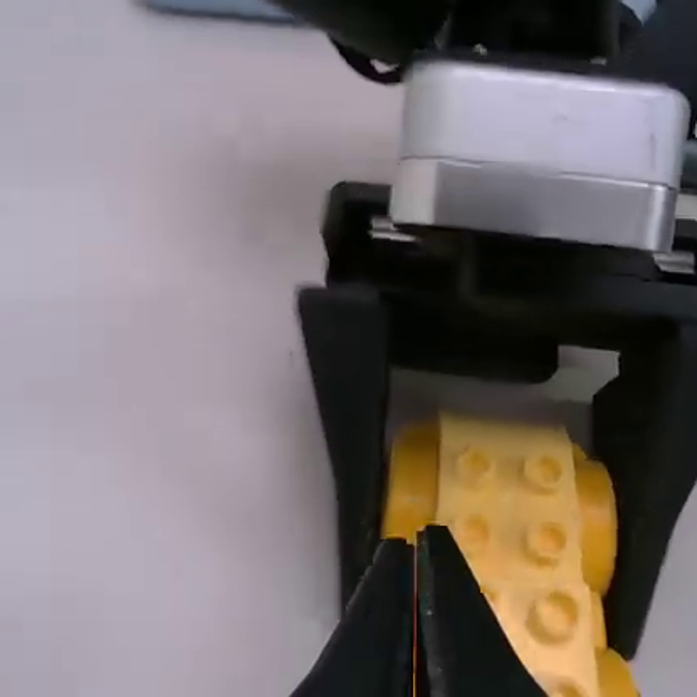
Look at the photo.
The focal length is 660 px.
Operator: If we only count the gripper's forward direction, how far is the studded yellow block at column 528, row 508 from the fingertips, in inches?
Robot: It's 1.8 in.
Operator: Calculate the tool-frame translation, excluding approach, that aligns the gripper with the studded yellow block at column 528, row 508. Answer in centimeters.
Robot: Go 2.5 cm to the right and 2.8 cm down.
